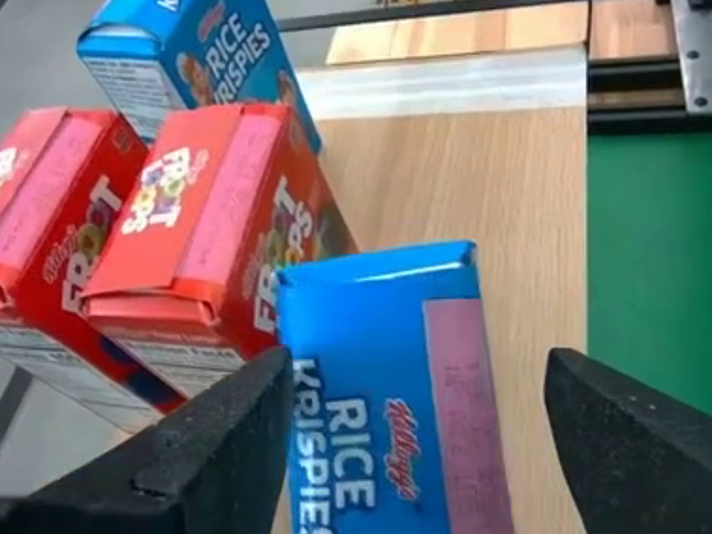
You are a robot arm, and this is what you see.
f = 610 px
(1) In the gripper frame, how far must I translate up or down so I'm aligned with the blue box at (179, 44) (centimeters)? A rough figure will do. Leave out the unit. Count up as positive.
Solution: 6
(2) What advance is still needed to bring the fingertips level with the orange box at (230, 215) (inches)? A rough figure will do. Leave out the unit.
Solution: 2
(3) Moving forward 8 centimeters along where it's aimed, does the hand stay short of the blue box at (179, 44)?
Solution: yes
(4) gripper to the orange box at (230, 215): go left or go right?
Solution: left
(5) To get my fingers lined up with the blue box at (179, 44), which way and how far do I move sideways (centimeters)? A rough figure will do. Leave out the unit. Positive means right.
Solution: -8
